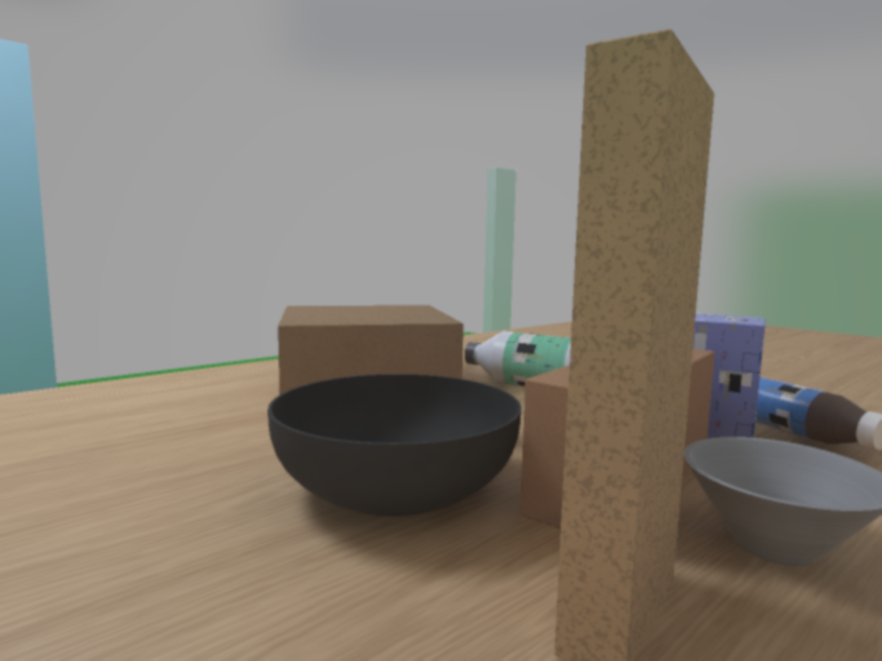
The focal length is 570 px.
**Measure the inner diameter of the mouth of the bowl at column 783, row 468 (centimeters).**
~10.1 cm

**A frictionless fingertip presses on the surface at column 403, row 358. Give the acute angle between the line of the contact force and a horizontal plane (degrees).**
~0 degrees

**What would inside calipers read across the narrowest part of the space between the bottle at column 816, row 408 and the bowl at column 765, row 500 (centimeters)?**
~16.4 cm

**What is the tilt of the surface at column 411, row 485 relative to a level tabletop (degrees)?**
~70 degrees

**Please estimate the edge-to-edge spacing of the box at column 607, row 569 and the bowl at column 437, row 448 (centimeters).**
~7.4 cm

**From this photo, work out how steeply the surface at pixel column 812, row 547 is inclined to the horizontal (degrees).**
~55 degrees

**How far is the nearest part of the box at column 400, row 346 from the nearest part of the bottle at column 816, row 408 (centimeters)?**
~28.2 cm

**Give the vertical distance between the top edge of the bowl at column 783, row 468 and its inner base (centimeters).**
~4.4 cm

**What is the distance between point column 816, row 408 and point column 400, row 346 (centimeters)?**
~40.3 cm

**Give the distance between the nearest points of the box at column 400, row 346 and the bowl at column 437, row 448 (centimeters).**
~13.3 cm

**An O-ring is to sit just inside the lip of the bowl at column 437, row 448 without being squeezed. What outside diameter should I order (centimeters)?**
~17.1 cm

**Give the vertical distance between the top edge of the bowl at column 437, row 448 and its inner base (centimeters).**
~6.1 cm

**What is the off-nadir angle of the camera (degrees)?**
~81 degrees

